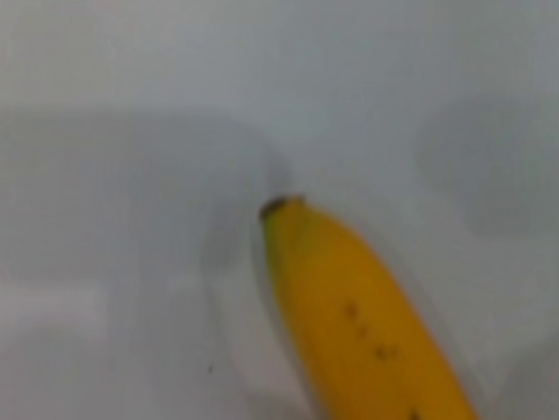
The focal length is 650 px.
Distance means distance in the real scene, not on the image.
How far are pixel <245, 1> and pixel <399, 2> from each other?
Around 2.3 inches
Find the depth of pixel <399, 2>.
Around 9.6 inches
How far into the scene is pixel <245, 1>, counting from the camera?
Around 8.9 inches
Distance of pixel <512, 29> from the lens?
Around 10.1 inches
